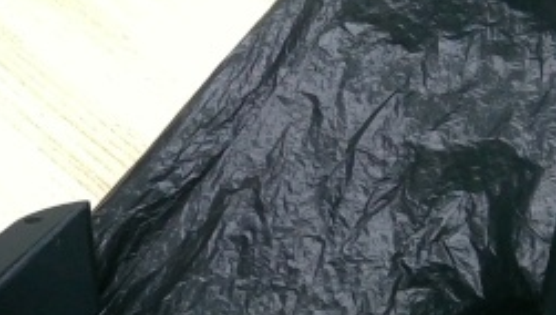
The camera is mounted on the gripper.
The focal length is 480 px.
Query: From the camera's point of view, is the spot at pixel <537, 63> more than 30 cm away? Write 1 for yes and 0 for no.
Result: 0
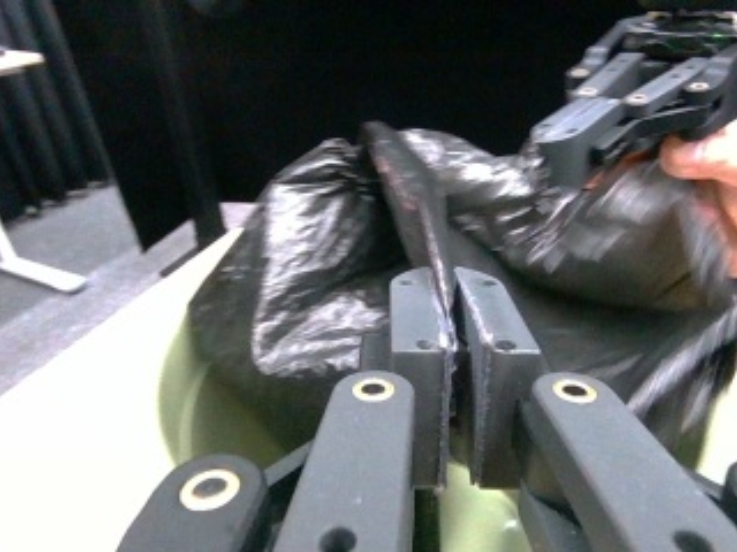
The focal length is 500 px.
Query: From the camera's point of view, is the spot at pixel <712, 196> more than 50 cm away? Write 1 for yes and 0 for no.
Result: 0
